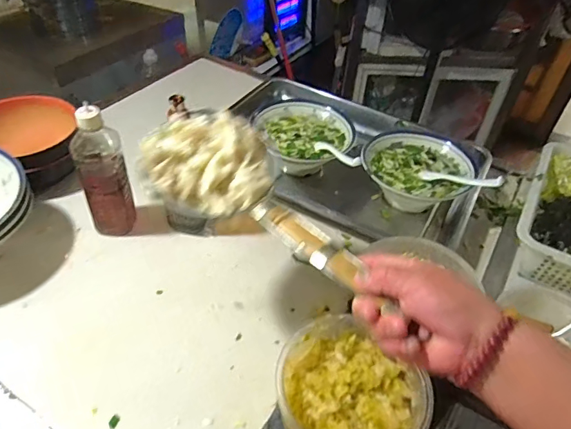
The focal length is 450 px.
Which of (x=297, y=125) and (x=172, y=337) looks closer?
(x=172, y=337)

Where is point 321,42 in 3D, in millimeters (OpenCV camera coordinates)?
(182, -871, 2284)

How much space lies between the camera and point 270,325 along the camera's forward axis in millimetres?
618

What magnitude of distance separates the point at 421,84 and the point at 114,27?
1482 millimetres

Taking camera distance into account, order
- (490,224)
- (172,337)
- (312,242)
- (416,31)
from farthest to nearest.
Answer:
(416,31)
(490,224)
(172,337)
(312,242)

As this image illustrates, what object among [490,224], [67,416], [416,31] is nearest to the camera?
[67,416]

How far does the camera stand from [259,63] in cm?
199.1

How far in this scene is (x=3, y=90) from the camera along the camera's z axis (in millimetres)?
1882

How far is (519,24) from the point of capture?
7.617 feet

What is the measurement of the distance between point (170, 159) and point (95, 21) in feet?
5.64

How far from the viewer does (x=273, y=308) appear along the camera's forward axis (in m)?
0.64

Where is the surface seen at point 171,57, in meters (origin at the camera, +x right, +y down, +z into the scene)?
(-0.363, -0.499, 1.420)

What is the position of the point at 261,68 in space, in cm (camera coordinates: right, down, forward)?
(-10.5, -64.8, 199.5)

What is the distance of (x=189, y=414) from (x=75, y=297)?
0.24 metres

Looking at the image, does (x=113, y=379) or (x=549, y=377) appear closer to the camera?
(x=549, y=377)

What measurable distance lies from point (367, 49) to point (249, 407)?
1950 millimetres

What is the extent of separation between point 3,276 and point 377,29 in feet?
6.14

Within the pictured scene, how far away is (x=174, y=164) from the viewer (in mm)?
478

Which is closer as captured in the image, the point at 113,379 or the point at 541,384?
the point at 541,384

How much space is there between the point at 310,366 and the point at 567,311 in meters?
0.37

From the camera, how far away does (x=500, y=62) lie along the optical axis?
2405 millimetres

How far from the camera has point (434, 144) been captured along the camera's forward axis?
863 mm

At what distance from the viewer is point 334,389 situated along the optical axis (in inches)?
19.06
